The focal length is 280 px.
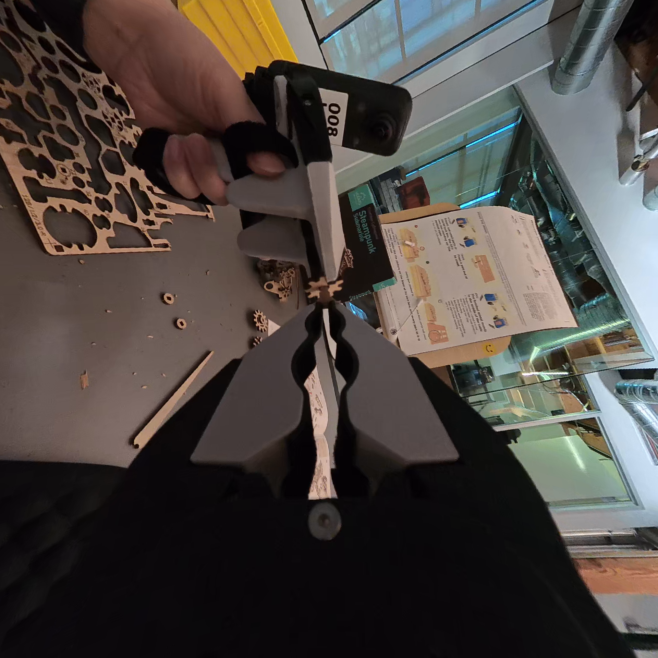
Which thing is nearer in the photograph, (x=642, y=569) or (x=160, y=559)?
(x=160, y=559)

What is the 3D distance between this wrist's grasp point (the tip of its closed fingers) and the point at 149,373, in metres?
0.155

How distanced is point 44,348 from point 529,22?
4269 mm

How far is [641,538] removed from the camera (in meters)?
3.101

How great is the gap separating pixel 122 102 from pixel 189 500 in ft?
1.090

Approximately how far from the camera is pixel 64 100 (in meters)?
0.200

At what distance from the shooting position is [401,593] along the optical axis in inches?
1.65

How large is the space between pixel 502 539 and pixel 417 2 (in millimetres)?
3680

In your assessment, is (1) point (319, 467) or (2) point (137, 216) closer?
(2) point (137, 216)

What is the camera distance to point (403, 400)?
7.9 cm

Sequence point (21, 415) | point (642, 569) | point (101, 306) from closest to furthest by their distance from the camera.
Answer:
point (21, 415)
point (101, 306)
point (642, 569)

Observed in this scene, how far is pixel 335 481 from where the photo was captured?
0.424 metres

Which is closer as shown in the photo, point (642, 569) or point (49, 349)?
point (49, 349)

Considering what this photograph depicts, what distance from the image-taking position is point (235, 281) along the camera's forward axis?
0.345m

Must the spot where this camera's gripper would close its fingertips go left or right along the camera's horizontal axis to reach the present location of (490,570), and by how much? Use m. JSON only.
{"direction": "right", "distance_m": 0.027}

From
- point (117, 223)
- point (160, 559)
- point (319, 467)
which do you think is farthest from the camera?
point (319, 467)

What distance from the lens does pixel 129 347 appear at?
0.203 m

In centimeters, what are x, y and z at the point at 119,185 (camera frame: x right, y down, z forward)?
(-17.4, -11.9, 23.0)

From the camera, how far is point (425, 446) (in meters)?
0.067

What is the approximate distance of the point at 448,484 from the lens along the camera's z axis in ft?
0.195

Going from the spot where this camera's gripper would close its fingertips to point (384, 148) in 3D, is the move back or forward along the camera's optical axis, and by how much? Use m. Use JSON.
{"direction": "forward", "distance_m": 0.076}

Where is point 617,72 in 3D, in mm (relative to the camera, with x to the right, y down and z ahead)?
(2558, -2279, 2449)

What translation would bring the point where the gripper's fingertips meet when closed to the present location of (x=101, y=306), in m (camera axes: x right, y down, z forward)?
(-0.157, -0.003, 0.040)

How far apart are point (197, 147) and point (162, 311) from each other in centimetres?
13.4

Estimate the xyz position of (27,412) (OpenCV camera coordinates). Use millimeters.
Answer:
(-158, 44, 145)

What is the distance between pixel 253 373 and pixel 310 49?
340.0 cm

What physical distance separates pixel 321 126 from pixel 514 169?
5.543 metres
